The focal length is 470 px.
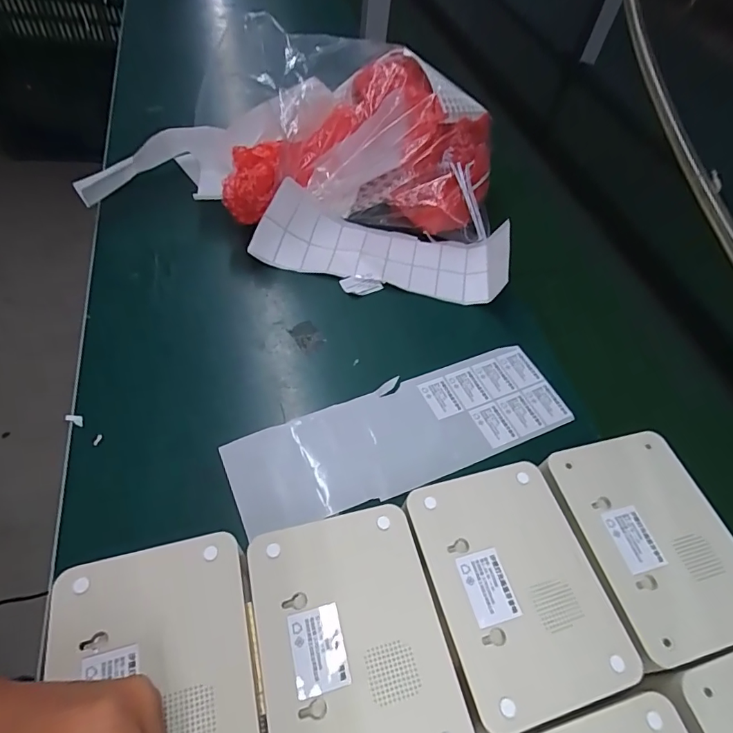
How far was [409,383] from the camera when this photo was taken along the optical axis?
431 mm

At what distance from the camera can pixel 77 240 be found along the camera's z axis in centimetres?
147.7

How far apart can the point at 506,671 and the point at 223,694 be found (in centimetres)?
15.4

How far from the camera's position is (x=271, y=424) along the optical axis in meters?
0.393

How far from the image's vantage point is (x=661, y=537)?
0.314 metres

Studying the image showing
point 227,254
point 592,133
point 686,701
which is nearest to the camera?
point 686,701

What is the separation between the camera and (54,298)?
145.5 cm

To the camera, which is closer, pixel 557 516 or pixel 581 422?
pixel 557 516

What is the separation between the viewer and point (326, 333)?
45.6 cm

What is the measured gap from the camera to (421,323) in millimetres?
472

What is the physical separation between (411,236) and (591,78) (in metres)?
0.652

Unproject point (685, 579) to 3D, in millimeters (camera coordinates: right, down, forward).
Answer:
(204, 137, 300)

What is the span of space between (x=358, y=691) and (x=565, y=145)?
1.033 metres

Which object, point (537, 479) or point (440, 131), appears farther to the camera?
point (440, 131)

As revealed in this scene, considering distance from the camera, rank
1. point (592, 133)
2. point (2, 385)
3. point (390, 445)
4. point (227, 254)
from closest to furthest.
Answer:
point (390, 445) → point (227, 254) → point (592, 133) → point (2, 385)

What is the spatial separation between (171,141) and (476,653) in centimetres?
57.6

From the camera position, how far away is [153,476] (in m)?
0.364

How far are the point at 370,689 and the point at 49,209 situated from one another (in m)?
1.721

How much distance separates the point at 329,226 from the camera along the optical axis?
1.769 ft

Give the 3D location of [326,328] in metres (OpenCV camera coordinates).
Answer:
(-0.040, -0.038, 0.459)

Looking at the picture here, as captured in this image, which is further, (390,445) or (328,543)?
(390,445)

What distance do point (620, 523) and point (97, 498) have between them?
37.6 cm

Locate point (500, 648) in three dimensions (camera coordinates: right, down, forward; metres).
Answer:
(0.077, 0.162, 0.268)
